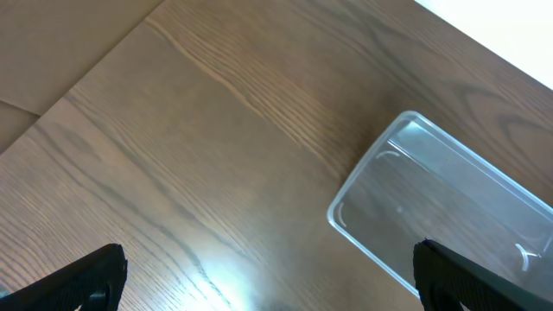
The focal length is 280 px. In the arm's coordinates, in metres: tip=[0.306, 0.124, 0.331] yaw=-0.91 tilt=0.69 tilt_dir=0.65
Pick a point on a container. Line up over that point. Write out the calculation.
Container: pixel (449, 216)
Going straight down, the gripper lands at: (274, 230)
Error right in the image ≈ 0.272 m
Error up in the image ≈ 0.022 m
Image right, in the arm's axes = (cos(yaw), sin(yaw)) = (cos(-0.91), sin(-0.91)) = (0.614, -0.790)
Image up, in the arm's axes = (-sin(yaw), cos(yaw)) = (0.790, 0.614)
Move = error right × image right + error up × image up = 0.272 × (0.614, -0.790) + 0.022 × (0.790, 0.614) = (0.184, -0.201) m
New position = tip + move = (0.306, 0.124) + (0.184, -0.201) = (0.490, -0.077) m
Distance to move = √(0.184² + (-0.201)²) = 0.273 m
Lined up to begin with (within 0.02 m)? 0.273 ≥ 0.02, so no
